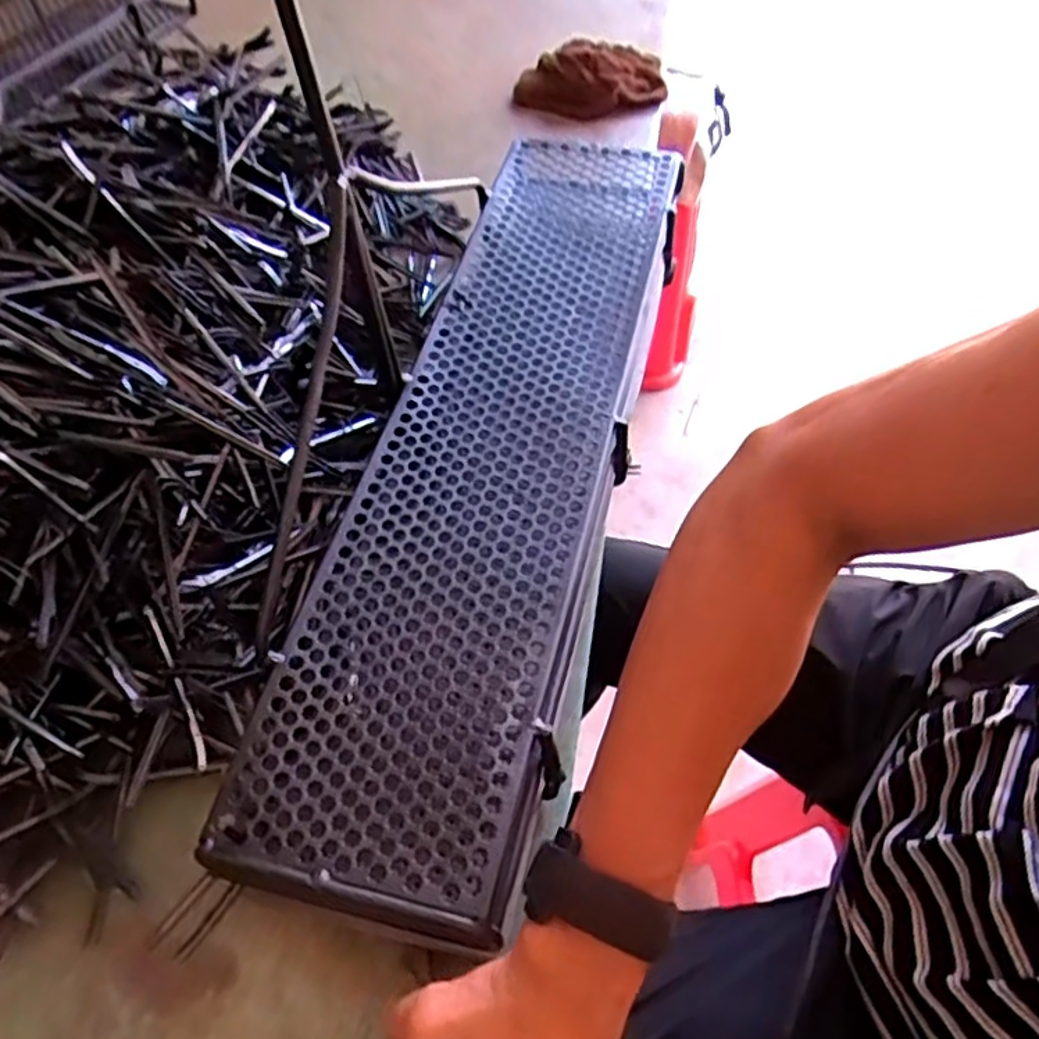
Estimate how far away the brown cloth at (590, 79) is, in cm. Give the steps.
Edges: (520, 73), (666, 97)
Actual size: about 15.5 cm
Size in the image = sqrt((666 - 520)^2 + (97 - 73)^2) = 148 px
Focal length: about 790 px
Depth = focal length * actual size / size in the image = 790 * 15.5 / 148 = 82.7 cm
